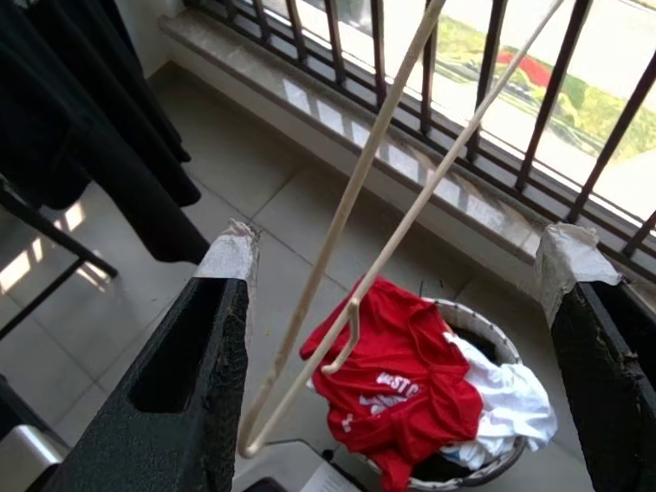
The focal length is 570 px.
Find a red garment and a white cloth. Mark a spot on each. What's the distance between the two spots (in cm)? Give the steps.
Red garment: at (404, 401), depth ≈ 101.5 cm
White cloth: at (519, 414), depth ≈ 100.4 cm
Gap in the image plane ≈ 20.6 cm
Depth gap = 101.5 − 100.4 = 1.1 cm
Straight-line distance = √(gap in the image plane² + depth gap²) = √(20.6² + 1.1²) = 20.6 cm
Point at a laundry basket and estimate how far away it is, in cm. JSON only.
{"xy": [461, 317], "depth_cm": 115.3}
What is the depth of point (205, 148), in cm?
178.7
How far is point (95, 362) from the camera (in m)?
1.532
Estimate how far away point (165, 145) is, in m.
0.941
